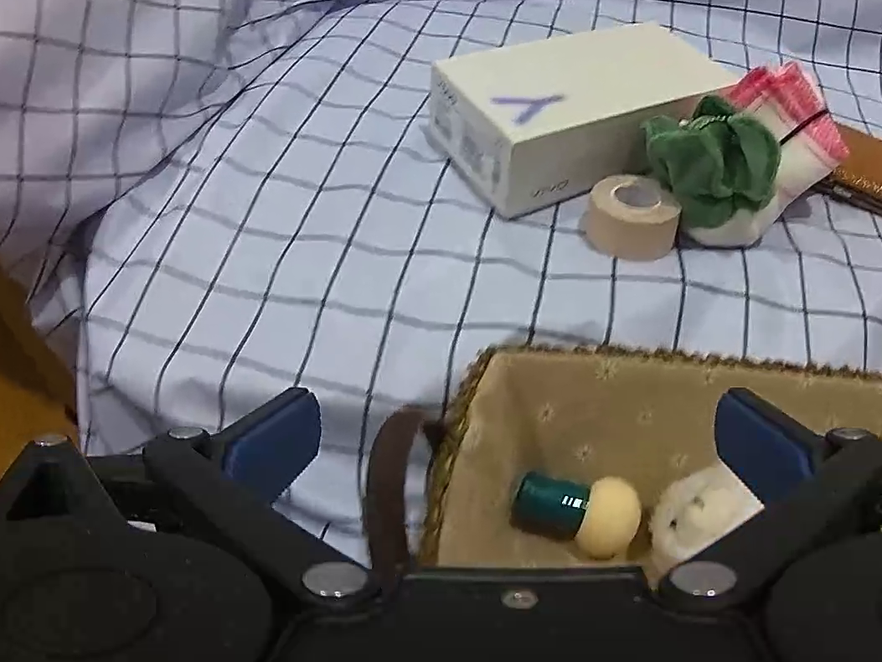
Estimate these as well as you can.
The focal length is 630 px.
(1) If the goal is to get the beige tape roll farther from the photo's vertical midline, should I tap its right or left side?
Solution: left
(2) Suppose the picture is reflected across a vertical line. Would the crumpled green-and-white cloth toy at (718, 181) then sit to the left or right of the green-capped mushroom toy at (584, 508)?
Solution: left
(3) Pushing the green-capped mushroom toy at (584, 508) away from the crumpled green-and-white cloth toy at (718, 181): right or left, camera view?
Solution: left
